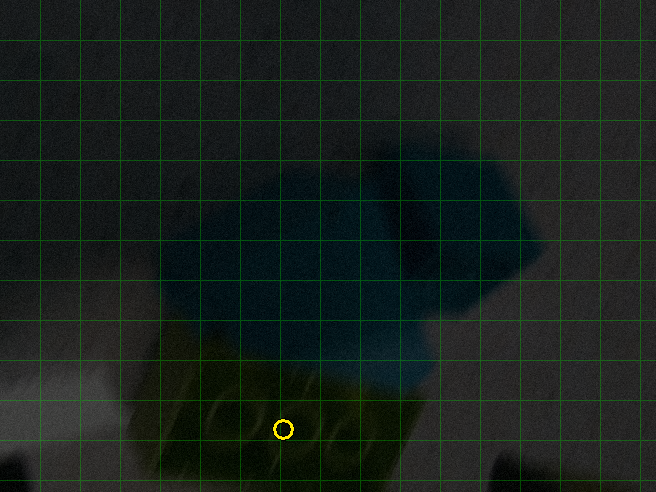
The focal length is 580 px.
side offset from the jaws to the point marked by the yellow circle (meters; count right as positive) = +0.005
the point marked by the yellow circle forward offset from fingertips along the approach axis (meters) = 0.036
